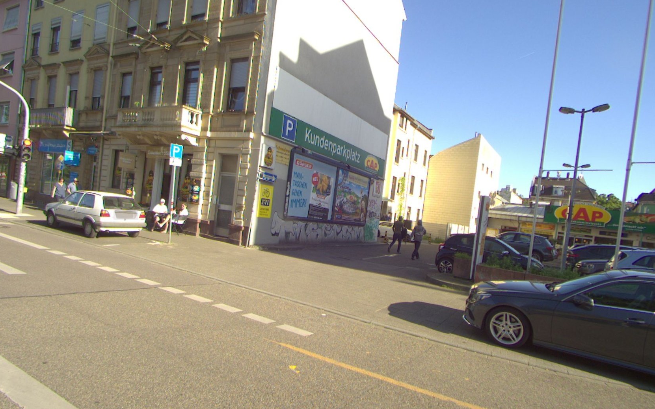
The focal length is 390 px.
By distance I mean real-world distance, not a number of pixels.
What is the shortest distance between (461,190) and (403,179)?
1000 cm

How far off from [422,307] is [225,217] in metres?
9.68

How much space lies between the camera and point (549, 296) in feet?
19.3

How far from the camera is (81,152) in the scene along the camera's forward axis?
68.8 ft

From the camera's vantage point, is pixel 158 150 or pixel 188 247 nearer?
pixel 188 247

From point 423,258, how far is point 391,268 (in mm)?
5190

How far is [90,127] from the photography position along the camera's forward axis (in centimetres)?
2063

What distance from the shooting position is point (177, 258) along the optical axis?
10796 mm

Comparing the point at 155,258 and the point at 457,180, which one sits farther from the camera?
the point at 457,180

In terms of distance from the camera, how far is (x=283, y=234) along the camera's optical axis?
1619 cm

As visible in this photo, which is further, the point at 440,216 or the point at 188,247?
the point at 440,216

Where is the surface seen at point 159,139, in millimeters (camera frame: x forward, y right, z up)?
(16194, -6885, 2547)

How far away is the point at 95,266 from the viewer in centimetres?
828

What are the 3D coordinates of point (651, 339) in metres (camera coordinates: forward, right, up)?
(5.16, 4.42, -1.77)

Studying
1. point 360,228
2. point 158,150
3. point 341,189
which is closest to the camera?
point 158,150

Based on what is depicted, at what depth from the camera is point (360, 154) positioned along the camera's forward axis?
21.4 m

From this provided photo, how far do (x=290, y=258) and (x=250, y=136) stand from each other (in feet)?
15.9

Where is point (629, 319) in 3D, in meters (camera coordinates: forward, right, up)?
(5.31, 4.22, -1.55)

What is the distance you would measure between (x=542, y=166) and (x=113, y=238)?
1340 cm

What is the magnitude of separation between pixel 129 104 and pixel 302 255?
11.6 meters

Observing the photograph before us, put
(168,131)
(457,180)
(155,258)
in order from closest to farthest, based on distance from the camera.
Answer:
1. (155,258)
2. (168,131)
3. (457,180)

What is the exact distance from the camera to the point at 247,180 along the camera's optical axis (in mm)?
14792

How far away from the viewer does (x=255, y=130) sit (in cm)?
1479
